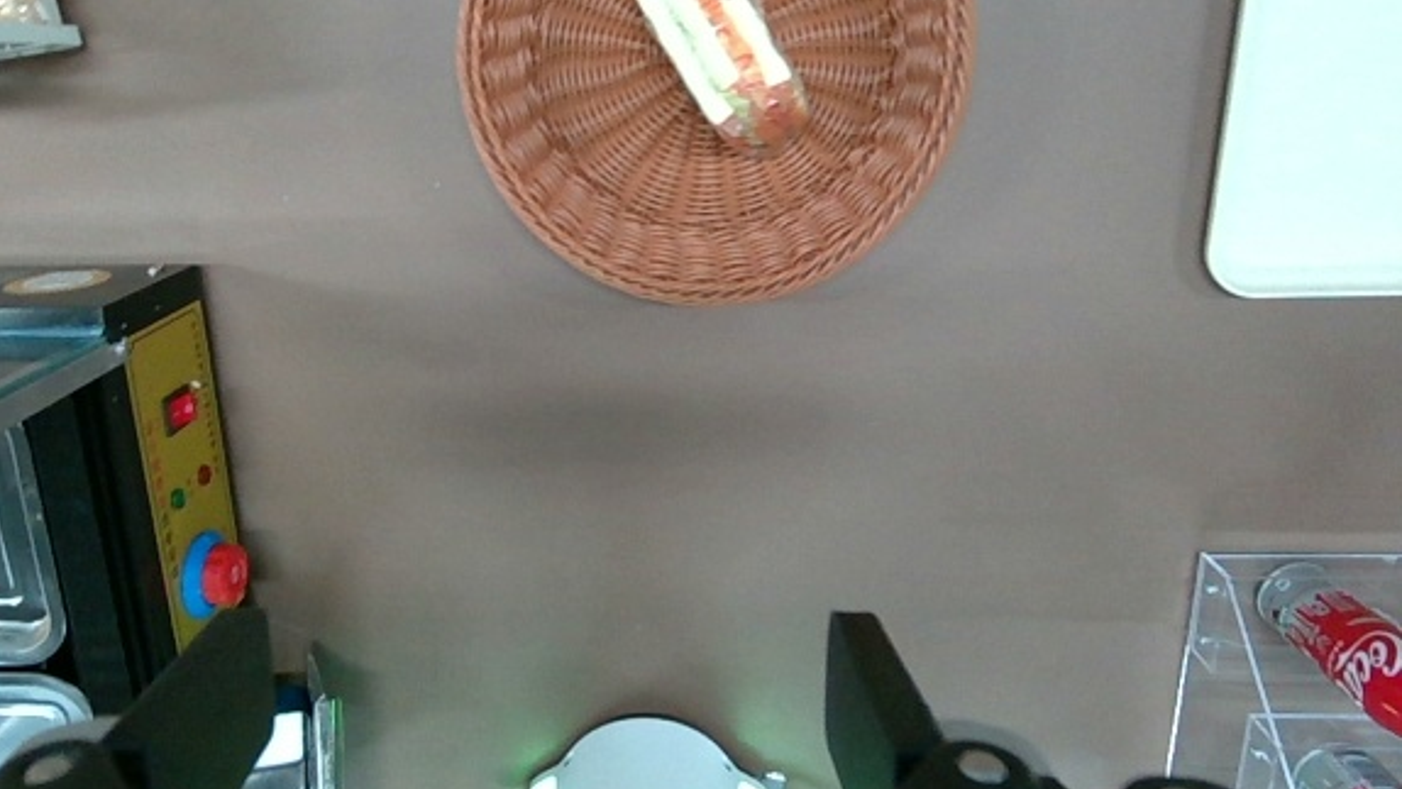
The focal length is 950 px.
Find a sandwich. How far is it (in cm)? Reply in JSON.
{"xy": [711, 23], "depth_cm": 49.0}
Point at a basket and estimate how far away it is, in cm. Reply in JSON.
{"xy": [570, 138], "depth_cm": 59.7}
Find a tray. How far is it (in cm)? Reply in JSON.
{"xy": [1315, 64], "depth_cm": 56.9}
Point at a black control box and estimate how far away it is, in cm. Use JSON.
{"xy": [179, 482], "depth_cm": 61.4}
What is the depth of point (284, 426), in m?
0.683
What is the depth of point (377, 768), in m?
0.766
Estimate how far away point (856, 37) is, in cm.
57.1
